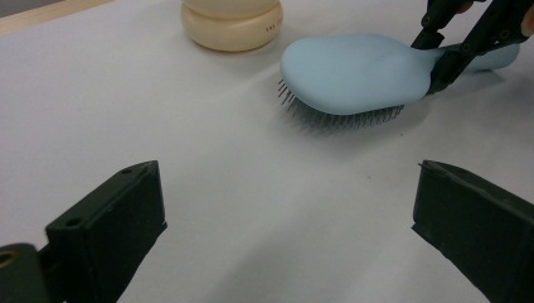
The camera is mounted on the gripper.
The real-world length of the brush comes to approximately 11.2 cm.
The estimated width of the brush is 7.4 cm.
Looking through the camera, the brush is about 18.9 cm away.
